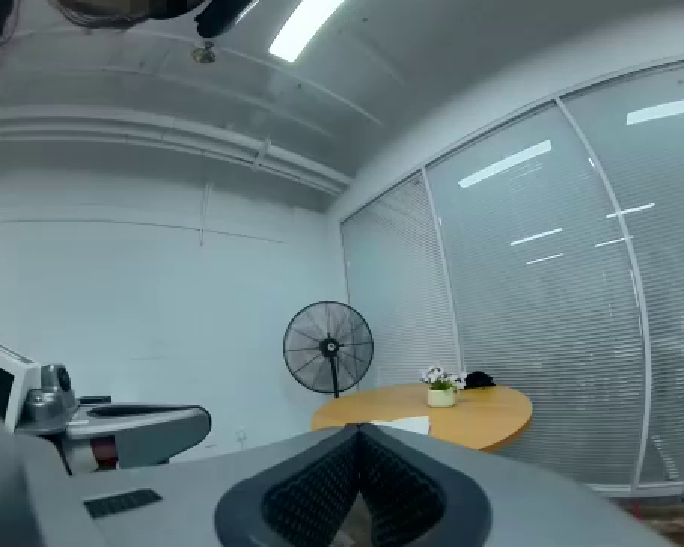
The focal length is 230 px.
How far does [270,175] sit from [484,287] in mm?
2324

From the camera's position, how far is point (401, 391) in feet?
3.88

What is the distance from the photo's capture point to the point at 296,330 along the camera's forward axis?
5.782 ft

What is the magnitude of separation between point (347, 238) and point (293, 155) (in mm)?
928

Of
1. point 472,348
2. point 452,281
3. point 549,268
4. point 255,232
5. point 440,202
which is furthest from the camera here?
point 255,232

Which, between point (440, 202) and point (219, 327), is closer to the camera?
point (440, 202)

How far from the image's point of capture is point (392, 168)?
1.94 m

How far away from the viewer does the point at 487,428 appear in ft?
1.72

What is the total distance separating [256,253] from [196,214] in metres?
0.65

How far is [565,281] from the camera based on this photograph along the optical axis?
2.851 feet

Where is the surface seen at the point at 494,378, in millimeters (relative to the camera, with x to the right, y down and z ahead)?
(906, 600, 1076)

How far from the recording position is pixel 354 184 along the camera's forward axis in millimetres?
2317

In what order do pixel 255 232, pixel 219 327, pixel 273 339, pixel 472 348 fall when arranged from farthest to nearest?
pixel 255 232 > pixel 273 339 > pixel 219 327 > pixel 472 348

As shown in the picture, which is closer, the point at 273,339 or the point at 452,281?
the point at 452,281

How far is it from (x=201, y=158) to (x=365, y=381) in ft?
8.81

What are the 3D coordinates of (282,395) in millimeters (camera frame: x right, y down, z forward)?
(-532, 1034, 1758)

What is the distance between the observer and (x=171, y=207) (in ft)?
5.79

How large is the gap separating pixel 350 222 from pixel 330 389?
5.261ft

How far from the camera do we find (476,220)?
1316 millimetres

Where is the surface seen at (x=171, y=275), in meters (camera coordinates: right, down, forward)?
(-1.361, -0.030, 1.615)

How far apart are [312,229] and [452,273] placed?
1.56 metres

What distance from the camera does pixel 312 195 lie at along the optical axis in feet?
8.68

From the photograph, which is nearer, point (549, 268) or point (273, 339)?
point (549, 268)
